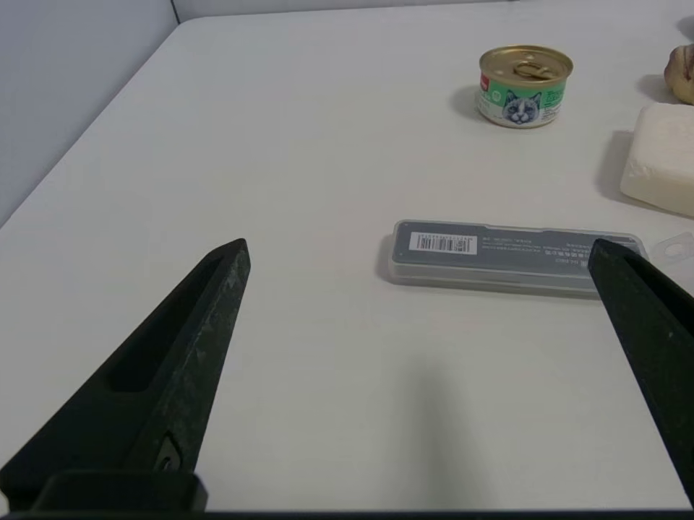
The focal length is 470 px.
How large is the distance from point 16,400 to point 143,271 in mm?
82

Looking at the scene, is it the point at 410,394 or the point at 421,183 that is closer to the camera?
the point at 410,394

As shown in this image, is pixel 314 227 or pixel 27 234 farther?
pixel 27 234

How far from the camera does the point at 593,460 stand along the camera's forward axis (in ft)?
0.54

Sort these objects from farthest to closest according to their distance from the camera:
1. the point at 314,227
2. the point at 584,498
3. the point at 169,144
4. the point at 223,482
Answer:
the point at 169,144, the point at 314,227, the point at 223,482, the point at 584,498

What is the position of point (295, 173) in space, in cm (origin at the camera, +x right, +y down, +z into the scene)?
(-3.4, -5.8, 31.6)

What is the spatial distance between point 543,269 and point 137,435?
19.2 cm

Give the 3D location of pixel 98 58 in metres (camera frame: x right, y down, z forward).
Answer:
(-0.216, -0.176, 0.421)

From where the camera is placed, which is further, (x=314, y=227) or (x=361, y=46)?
(x=361, y=46)

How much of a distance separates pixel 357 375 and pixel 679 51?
0.34 metres

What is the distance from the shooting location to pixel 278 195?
30.0 centimetres

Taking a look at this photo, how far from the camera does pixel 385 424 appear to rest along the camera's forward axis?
183 millimetres

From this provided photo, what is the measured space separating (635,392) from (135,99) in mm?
436

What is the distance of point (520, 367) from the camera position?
0.636 feet

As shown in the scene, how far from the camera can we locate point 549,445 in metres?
0.17

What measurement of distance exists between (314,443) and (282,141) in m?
0.23

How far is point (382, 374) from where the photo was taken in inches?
7.86

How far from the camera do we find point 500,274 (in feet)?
0.71

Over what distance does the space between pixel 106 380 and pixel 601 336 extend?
196 mm

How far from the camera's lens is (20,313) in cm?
24.9

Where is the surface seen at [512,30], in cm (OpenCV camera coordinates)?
(17.3, -23.8, 47.2)

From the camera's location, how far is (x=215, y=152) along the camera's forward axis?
0.35 metres

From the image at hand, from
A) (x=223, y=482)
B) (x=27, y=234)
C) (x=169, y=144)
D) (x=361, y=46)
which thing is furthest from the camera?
(x=361, y=46)
